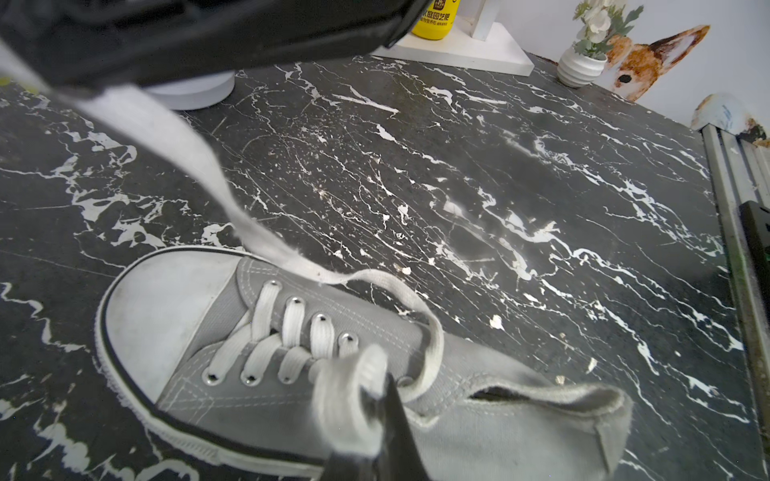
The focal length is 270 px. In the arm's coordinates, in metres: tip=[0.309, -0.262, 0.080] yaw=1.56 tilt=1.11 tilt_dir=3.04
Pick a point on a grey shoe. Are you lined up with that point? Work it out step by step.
Grey shoe: pixel (498, 425)
Spot straight below the gripper: (355, 408)
Gap right in the picture ≈ 0.066 m
Gap up in the picture ≈ -0.009 m
Picture right, in the arm's axes = (cos(yaw), sin(yaw)) = (cos(1.56), sin(1.56)) = (0.011, 1.000)
Picture up, in the arm's axes = (-sin(yaw), cos(yaw)) = (-1.000, 0.011)
Move = gap right × picture right + gap up × picture up = 0.066 × (0.011, 1.000) + (-0.009) × (-1.000, 0.011) = (0.010, 0.066) m
Goal = tip + move = (0.309, -0.262) + (0.010, 0.066) = (0.319, -0.196) m
Distance to move = √(0.010² + 0.066²) = 0.067 m
Lined up (within 0.02 m)? 0.067 ≥ 0.02, so no
